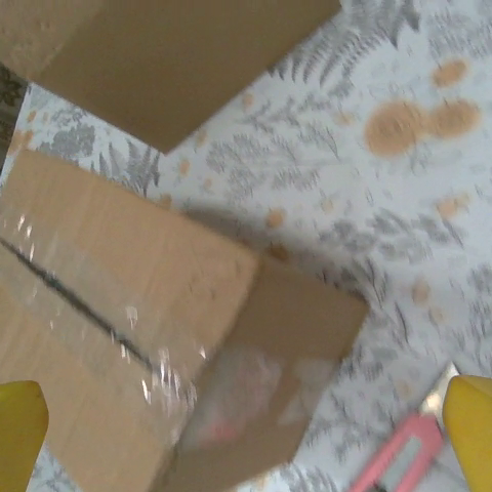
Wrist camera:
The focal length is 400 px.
Estimate the camera-relative 3D coordinates of the pink cutter. Units: m. Axes: x forward, y left, z up.
(0.261, -0.107, -0.142)
